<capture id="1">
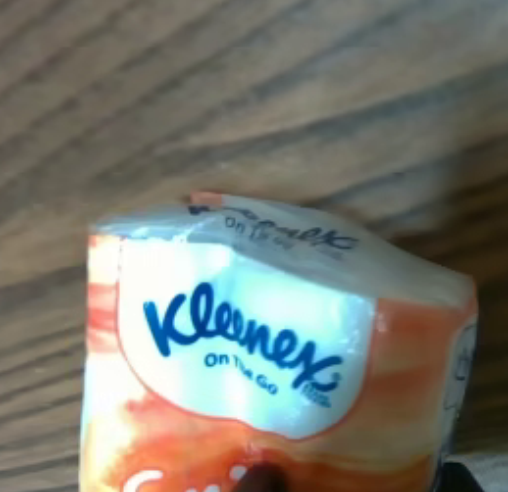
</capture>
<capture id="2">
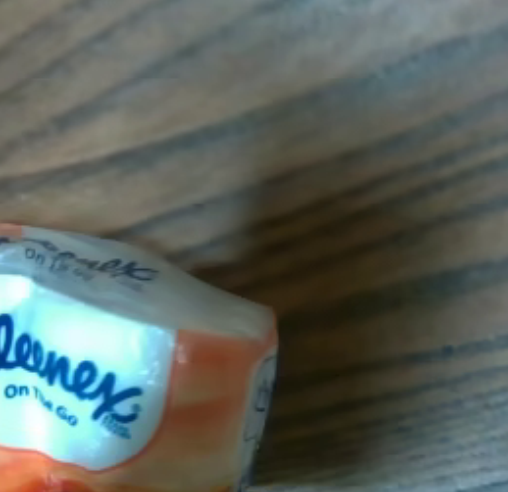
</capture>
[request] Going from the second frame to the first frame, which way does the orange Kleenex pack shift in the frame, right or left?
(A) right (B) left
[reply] A
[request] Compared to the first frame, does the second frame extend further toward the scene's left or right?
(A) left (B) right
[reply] B
